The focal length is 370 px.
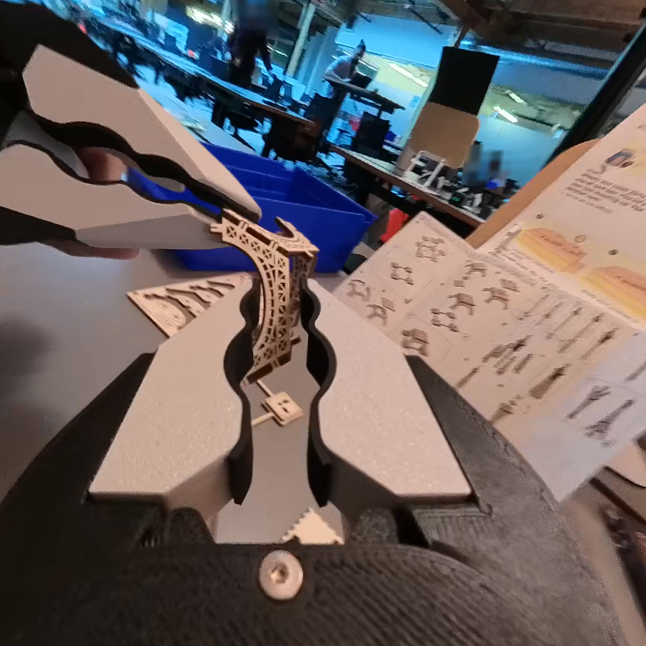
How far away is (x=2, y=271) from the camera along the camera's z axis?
0.925 feet

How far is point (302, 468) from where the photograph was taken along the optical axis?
26.3 centimetres

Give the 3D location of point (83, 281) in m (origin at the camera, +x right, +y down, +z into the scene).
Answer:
(-0.224, -0.039, 0.317)

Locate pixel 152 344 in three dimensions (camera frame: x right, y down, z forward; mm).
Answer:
(-143, 17, 292)

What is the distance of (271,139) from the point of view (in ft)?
11.08

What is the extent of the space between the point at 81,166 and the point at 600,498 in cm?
50.2

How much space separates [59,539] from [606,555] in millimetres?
410

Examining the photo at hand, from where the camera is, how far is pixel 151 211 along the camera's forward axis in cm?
13.0

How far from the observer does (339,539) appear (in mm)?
230

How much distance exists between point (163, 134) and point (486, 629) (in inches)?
6.17

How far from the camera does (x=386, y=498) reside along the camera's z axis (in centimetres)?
6.6

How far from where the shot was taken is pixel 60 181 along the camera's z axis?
0.410ft

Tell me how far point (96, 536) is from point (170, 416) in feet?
0.08

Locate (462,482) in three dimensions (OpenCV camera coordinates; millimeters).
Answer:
(23, 28, 69)

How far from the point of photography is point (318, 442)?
2.88 inches

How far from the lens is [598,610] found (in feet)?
0.18

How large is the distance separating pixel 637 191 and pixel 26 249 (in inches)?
24.47
